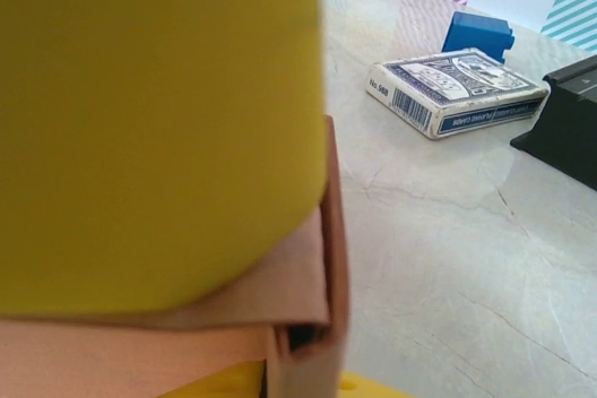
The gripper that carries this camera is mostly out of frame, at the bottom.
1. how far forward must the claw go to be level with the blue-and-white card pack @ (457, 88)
about 7.8 inches
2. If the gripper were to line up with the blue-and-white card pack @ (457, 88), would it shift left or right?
right
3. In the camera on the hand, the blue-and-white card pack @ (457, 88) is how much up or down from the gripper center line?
up by 1.0 inches
